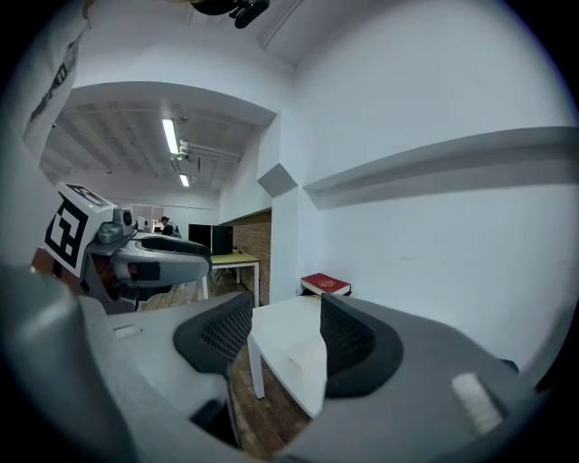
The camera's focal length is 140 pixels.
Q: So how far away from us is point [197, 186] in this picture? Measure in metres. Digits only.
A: 4.745
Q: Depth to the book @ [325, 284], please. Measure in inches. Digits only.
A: 29.4
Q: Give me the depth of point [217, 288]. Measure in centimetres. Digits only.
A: 239.6
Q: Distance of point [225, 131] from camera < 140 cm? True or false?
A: False
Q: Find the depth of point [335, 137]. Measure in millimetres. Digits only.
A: 640
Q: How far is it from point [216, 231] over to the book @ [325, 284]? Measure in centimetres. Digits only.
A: 187.6
